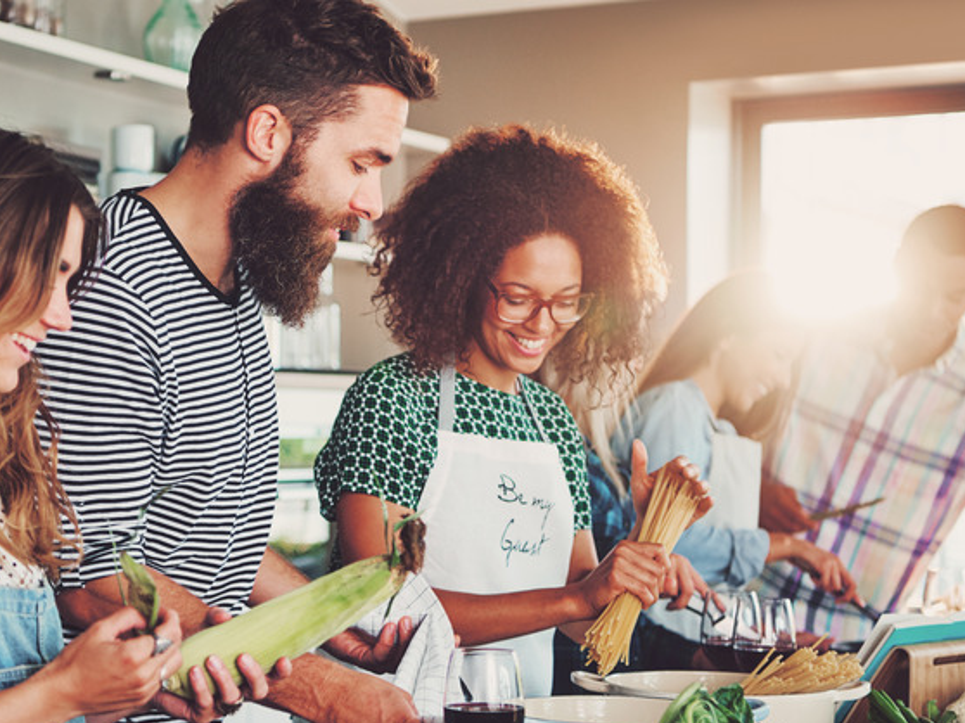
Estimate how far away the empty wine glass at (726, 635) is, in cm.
172.1
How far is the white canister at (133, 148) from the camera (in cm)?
359.2
